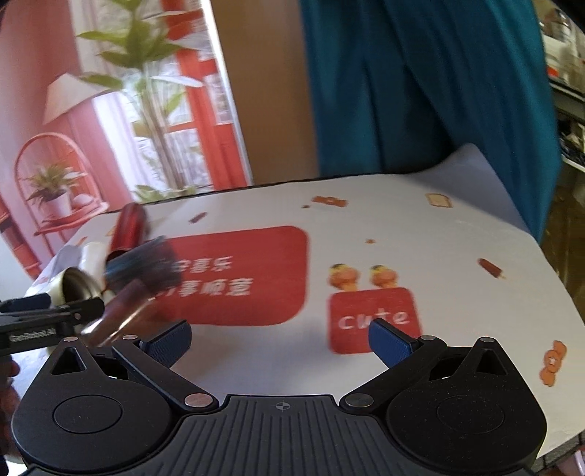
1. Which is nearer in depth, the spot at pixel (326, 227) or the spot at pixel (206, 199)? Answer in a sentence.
Comparing the spot at pixel (326, 227) and the spot at pixel (206, 199), the smaller distance from the camera belongs to the spot at pixel (326, 227).
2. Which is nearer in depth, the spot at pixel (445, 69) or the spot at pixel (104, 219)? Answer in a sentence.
Comparing the spot at pixel (445, 69) and the spot at pixel (104, 219), the smaller distance from the camera belongs to the spot at pixel (445, 69).
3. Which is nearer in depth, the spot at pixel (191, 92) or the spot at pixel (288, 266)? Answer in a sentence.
Comparing the spot at pixel (191, 92) and the spot at pixel (288, 266), the smaller distance from the camera belongs to the spot at pixel (288, 266).
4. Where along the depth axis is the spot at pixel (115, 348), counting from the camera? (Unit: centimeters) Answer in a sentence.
The z-distance from the camera to the spot at pixel (115, 348) is 7.6cm.
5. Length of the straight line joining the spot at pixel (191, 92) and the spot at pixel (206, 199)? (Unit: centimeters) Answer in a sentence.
Taking depth into account, the spot at pixel (191, 92) and the spot at pixel (206, 199) are 32.5cm apart.
